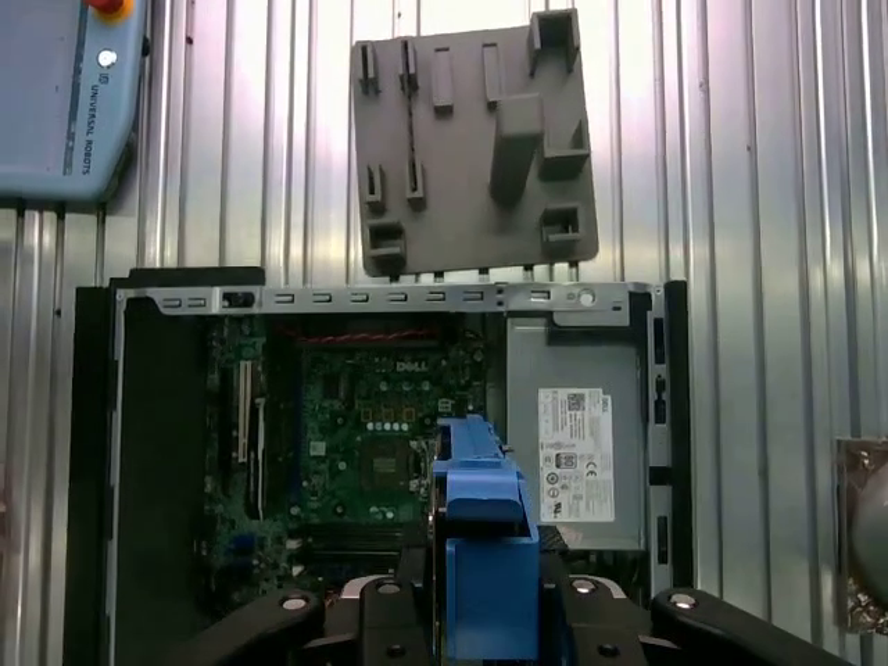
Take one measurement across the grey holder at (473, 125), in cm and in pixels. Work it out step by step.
Physical size ≈ 21.4 cm
Edges: (462, 34), (482, 266)
Apparent size = √((482 − 462)² + (266 − 34)²) = 233 px
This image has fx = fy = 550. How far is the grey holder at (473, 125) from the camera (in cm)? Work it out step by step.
Distance = focal length × physical size / apparent size = 550 × 21.4 / 233 = 50.5 cm
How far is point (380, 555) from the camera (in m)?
0.454
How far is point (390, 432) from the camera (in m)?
0.469
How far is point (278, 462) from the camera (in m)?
0.425
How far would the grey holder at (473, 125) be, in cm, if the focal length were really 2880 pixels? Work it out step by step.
Distance = focal length × physical size / apparent size = 2880 × 21.4 / 233 = 264.5 cm
